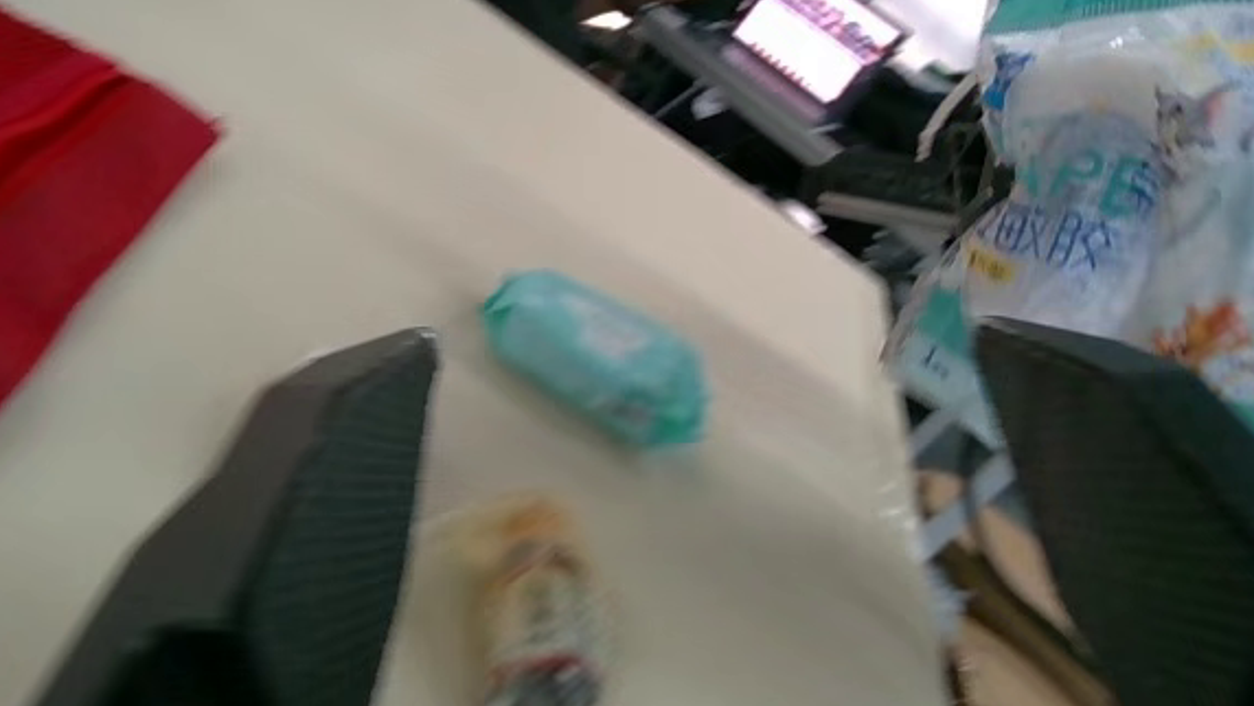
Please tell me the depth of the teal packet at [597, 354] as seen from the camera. The teal packet at [597, 354] sits about 30.0cm away.
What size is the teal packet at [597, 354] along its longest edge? I'd say 8.8cm.
